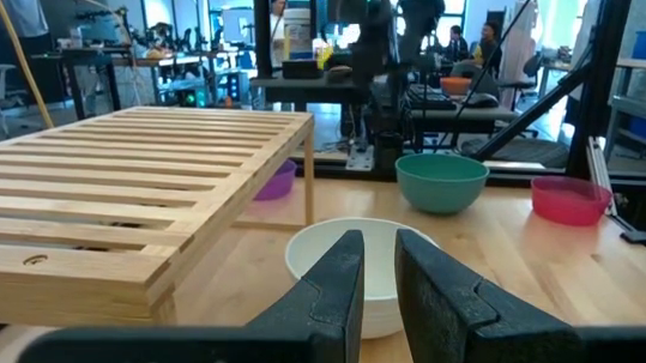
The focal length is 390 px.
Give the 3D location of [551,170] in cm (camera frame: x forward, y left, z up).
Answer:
(76.7, -47.1, 2.2)

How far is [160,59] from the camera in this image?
11.976ft

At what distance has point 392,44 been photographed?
60.8 centimetres

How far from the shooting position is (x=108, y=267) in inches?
6.68

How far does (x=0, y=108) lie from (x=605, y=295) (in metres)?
4.848

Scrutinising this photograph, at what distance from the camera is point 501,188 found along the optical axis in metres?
0.718

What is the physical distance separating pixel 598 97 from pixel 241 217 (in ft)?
2.130

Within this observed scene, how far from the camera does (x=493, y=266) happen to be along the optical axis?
0.465m

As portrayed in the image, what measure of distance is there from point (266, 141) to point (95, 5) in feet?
13.635

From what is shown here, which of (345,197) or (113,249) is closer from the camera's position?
(113,249)

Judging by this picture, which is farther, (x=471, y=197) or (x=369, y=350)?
(x=471, y=197)

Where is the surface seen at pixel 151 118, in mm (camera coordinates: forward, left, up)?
(476, 204, 76)

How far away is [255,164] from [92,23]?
4.233m

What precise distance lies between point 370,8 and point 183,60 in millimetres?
3820

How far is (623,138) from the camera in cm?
320.1

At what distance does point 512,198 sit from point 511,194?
1.5cm

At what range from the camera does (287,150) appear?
15.24 inches

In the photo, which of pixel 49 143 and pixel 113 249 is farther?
pixel 49 143

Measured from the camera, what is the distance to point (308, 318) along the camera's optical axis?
0.060 metres

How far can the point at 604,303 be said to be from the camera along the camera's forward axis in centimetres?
39.4

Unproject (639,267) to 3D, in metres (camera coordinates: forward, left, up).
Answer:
(0.461, -0.400, -0.109)

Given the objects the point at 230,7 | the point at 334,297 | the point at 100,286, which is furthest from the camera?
the point at 230,7

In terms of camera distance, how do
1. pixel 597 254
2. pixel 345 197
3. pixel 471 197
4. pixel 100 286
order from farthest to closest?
pixel 345 197 → pixel 471 197 → pixel 597 254 → pixel 100 286
